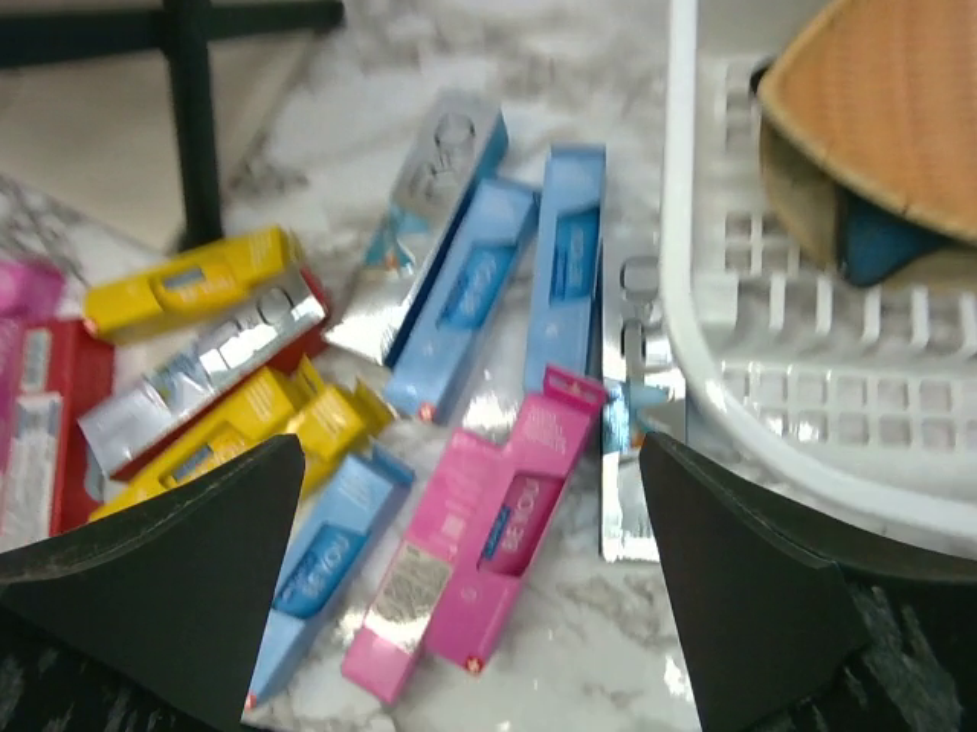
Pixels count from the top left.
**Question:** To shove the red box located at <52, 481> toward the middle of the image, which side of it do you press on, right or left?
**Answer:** Left.

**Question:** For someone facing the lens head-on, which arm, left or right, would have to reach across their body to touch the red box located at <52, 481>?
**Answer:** Left.

